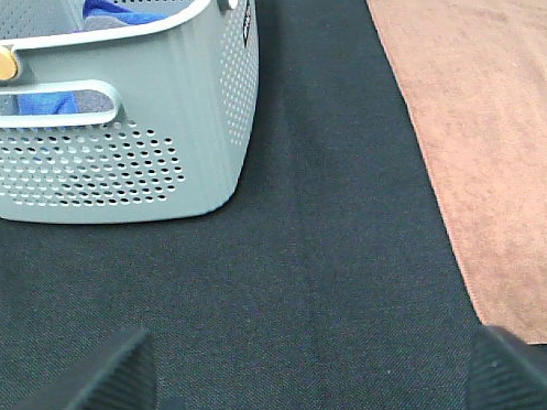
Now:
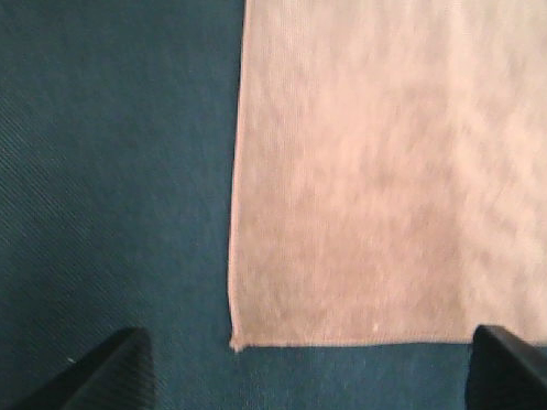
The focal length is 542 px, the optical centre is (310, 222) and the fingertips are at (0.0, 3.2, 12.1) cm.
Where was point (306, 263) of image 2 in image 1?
[531, 288]
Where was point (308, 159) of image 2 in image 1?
[502, 224]
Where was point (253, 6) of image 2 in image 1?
[427, 153]
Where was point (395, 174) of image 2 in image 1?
out of view
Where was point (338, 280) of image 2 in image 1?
out of view
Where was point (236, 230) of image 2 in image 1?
[467, 278]
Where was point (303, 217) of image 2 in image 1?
[515, 259]
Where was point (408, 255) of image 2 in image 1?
out of view
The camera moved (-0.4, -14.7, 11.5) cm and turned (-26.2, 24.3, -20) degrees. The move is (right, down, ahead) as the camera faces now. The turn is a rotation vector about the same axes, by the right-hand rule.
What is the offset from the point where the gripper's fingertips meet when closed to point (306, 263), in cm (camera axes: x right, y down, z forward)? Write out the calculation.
Same point in image 1: (531, 288)
Lens distortion: small
Without the rotation = (531, 288) rotated by (26.2, -24.3, 20) degrees = (303, 69)
Shift in y = 69 − 263 = -194 px
Pixels from centre = 69 − 222 = -153 px
Depth = (focal length × move down − pixels from centre × move ahead) ÷ shift = (542 × (-14.7) − (-153) × 11.5) ÷ (-194) = (-7967.4 − (-1759.5)) ÷ (-194) = -6207.9 ÷ (-194) = 32.0 cm
Right of the camera = (x − centre x) × depth ÷ focal length = (306 − 310) × 32.0 ÷ 542 = -0.2 cm
Down from the camera = (y − centre y) × depth ÷ focal length = (263 − 222) × 32.0 ÷ 542 = 2.4 cm
From the fingertips = (right, down, depth) − fingertips = (-0.2, 2.4, 32.0) − (0.0, 3.2, 12.1) = (-0.2, -0.8, 19.9) cm
If I closed now, would that point be between the fingertips? no
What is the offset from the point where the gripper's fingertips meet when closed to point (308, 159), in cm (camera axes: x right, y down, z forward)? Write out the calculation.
Same point in image 1: (502, 224)
Lens distortion: small
Without the rotation = (502, 224) rotated by (26.2, -24.3, 20) degrees = (304, -3)
Shift in y = -3 − 159 = -162 px
Pixels from centre = -3 − 222 = -225 px
Depth = (focal length × move down − pixels from centre × move ahead) ÷ shift = (542 × (-14.7) − (-225) × 11.5) ÷ (-162) = (-7967.4 − (-2587.5)) ÷ (-162) = -5379.9 ÷ (-162) = 33.2 cm
Right of the camera = (x − centre x) × depth ÷ focal length = (308 − 310) × 33.2 ÷ 542 = -0.1 cm
Down from the camera = (y − centre y) × depth ÷ focal length = (159 − 222) × 33.2 ÷ 542 = -3.9 cm
From the fingertips = (right, down, depth) − fingertips = (-0.1, -3.9, 33.2) − (0.0, 3.2, 12.1) = (-0.1, -7.1, 21.1) cm
If I closed now, would that point be between the fingertips? no
